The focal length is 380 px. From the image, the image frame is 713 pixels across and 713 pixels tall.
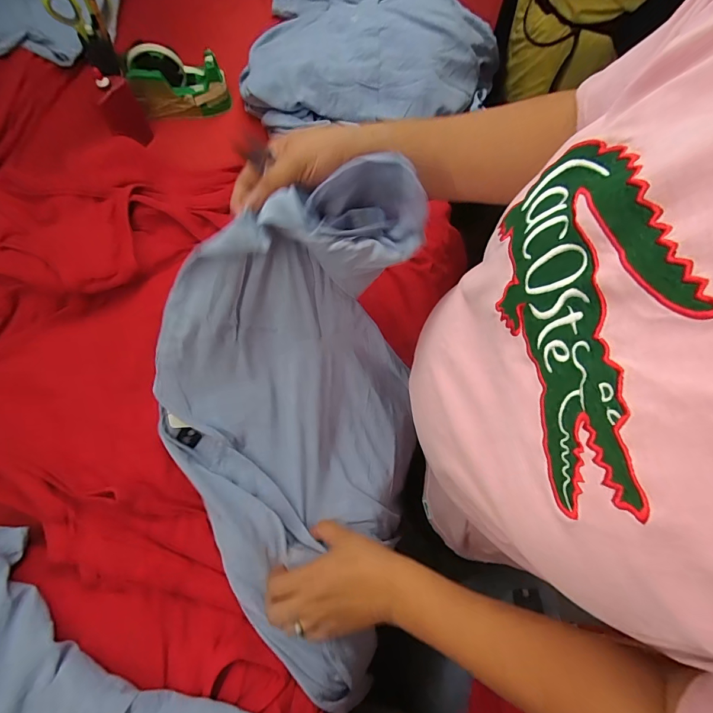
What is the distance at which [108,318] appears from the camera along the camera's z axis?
0.520 metres

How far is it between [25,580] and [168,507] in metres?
0.154

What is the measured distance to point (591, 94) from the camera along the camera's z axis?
329 millimetres

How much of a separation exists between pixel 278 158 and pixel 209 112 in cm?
42.4

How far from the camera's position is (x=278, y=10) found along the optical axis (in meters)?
0.743

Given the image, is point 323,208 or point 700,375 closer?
point 700,375

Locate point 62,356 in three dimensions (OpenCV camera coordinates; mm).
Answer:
(-386, 0, 504)

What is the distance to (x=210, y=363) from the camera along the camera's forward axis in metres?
0.423

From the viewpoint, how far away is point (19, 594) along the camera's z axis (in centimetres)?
39.5

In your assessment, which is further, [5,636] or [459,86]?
[459,86]

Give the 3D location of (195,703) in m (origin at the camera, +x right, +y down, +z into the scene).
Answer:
(-0.155, 0.334, 0.370)

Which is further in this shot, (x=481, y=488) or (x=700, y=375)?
(x=481, y=488)

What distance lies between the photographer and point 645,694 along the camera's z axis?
27.0 cm

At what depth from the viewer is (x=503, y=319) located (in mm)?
255

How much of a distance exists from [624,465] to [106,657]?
50.2 cm

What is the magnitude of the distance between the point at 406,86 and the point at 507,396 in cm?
57.4

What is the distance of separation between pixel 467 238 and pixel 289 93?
1.249 ft

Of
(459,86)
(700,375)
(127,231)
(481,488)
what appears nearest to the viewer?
(700,375)

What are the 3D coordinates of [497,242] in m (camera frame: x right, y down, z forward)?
(0.100, -0.081, 0.272)

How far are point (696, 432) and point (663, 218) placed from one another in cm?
9.4

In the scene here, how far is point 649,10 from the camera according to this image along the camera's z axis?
2.980ft

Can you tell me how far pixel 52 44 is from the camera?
0.615m

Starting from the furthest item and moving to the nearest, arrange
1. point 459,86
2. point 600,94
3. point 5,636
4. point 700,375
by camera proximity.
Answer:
point 459,86
point 5,636
point 600,94
point 700,375
